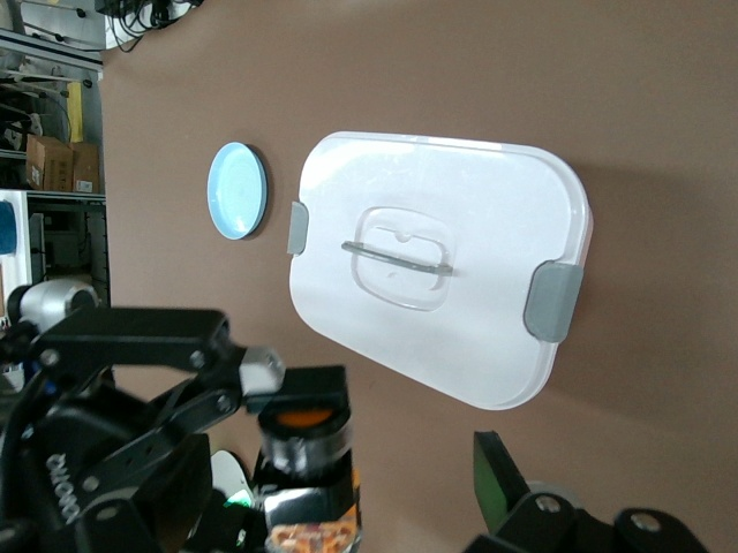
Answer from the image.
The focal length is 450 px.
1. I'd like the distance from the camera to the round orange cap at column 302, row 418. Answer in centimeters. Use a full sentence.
The camera is 24.4 cm from the round orange cap at column 302, row 418.
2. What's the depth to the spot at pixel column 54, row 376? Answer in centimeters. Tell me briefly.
I'd say 23.1 cm.
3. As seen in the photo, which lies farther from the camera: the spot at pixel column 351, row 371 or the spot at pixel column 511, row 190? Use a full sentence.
The spot at pixel column 351, row 371 is the more distant one.
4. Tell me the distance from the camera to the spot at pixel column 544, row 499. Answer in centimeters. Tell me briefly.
Maybe 10.5 cm.
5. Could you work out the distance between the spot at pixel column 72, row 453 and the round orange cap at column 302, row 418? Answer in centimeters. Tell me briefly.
It comes to 12.1 cm.
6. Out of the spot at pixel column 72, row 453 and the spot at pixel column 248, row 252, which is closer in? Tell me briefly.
Going with the spot at pixel column 72, row 453.
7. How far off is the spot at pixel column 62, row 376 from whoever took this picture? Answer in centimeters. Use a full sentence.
The camera is 23.2 cm from the spot at pixel column 62, row 376.
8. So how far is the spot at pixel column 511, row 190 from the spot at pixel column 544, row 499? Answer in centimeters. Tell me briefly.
My estimate is 30.7 cm.
